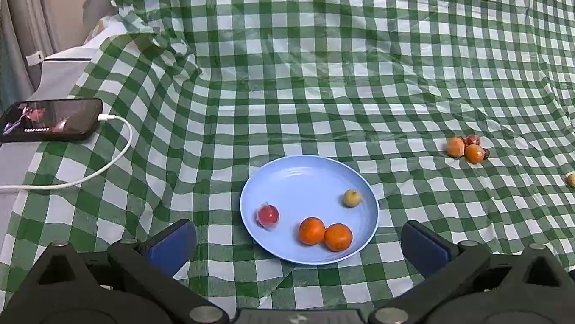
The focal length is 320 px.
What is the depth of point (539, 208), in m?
0.48
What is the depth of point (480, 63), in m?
0.74
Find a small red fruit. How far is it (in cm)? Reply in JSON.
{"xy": [269, 215], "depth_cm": 42.5}
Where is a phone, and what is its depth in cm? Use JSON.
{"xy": [49, 119], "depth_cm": 30.5}
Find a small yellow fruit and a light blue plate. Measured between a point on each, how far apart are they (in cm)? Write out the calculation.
Small yellow fruit: at (351, 198), depth ≈ 46.4 cm
Light blue plate: at (306, 185), depth ≈ 49.6 cm
Gap across the image ≈ 6.9 cm
Depth gap = 49.6 - 46.4 = 3.2 cm
Total distance = sqrt(gap across the image^2 + depth gap^2) = sqrt(6.9^2 + 3.2^2) = 7.6 cm
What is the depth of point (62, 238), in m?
0.22
